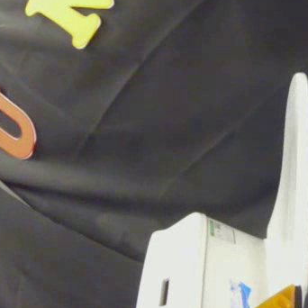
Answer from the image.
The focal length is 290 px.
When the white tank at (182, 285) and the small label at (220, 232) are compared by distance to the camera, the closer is the white tank.
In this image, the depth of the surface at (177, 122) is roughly 967 mm.
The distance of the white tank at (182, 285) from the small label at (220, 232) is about 157 mm.
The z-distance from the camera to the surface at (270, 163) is 982 mm.
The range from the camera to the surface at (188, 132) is 980 mm.
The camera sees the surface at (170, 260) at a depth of 530 mm.
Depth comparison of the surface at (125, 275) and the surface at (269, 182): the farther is the surface at (125, 275).
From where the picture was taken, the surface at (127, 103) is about 959 mm away.
